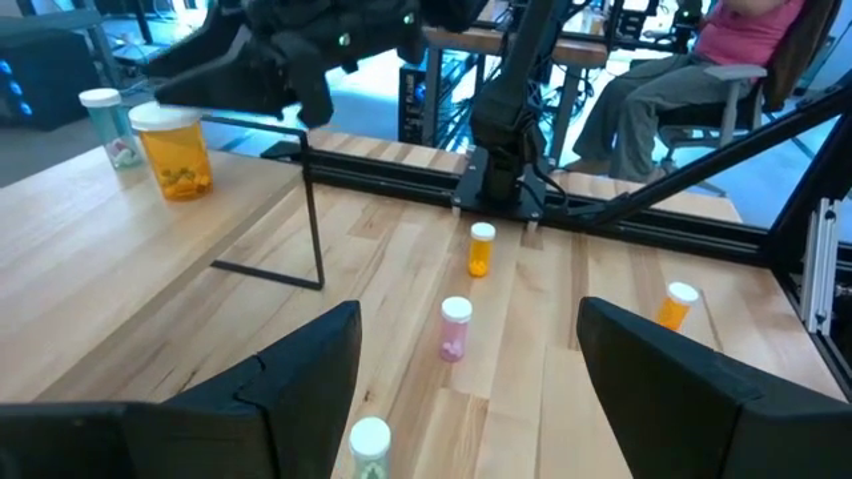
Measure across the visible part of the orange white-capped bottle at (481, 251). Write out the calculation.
Real size ≈ 6.4 cm
Endpoints: (480, 276), (483, 223)
Size in pixels = √((483 - 480)² + (276 - 223)²) = 53 px
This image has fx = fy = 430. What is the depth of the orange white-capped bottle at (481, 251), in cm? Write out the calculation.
Distance from the camera = focal length × real size / size in pixels = 430 × 6.4 / 53 = 51.9 cm
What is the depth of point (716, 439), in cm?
6.2
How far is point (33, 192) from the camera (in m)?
0.331
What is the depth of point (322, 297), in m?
0.468
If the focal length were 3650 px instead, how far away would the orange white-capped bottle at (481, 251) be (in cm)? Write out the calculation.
Distance from the camera = focal length × real size / size in pixels = 3650 × 6.4 / 53 = 440.8 cm
